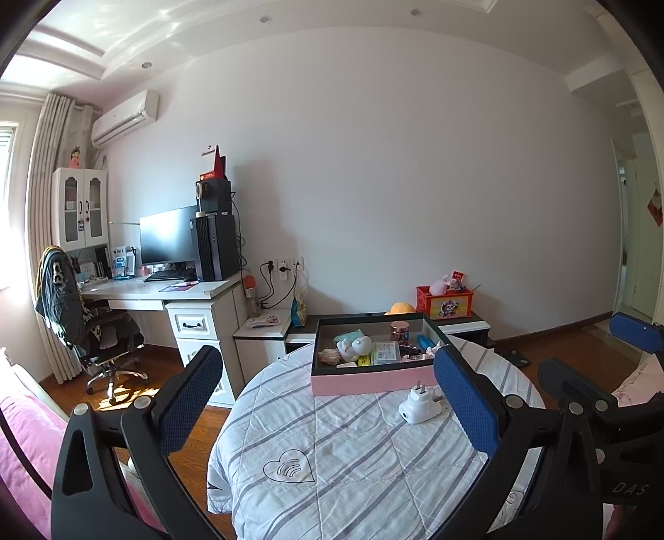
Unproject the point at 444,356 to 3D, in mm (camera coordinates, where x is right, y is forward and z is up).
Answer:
(51, 98, -36)

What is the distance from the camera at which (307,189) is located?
1559 mm

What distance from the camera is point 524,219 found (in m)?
1.483

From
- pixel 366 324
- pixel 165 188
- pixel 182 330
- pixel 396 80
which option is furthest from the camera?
pixel 165 188

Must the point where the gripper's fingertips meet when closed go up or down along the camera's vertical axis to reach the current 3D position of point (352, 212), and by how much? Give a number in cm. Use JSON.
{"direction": "up", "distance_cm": 41.3}

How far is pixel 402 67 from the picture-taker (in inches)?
53.20

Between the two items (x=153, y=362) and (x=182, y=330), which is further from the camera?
(x=153, y=362)

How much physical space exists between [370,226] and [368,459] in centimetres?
143.1

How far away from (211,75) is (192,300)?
1.747 meters

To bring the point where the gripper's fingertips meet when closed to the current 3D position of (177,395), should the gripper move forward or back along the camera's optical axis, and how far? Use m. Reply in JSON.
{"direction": "back", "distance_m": 0.060}

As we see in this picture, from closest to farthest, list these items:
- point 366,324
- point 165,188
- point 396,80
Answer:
point 366,324 → point 396,80 → point 165,188

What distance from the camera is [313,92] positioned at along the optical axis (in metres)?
1.436

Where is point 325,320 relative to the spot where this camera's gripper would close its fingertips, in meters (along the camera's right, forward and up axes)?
(0.000, 0.516, -0.084)

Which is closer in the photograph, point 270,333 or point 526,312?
point 270,333

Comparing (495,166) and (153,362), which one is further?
(153,362)

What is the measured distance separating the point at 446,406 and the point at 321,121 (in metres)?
1.675

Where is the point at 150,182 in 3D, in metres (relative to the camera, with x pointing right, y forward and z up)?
(-1.419, 1.607, 0.733)

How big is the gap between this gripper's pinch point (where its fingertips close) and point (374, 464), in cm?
26.0

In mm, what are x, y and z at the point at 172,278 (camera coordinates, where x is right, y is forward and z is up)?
(-1012, 1469, -32)

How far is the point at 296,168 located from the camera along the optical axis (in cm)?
153.9

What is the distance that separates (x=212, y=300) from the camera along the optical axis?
3.899 feet

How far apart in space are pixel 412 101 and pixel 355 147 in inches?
22.36

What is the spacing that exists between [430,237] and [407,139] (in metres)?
0.671

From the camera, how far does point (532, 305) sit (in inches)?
62.76

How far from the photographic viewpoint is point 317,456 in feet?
0.932

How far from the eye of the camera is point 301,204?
1.577 m

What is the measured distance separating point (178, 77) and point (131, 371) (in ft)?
8.035
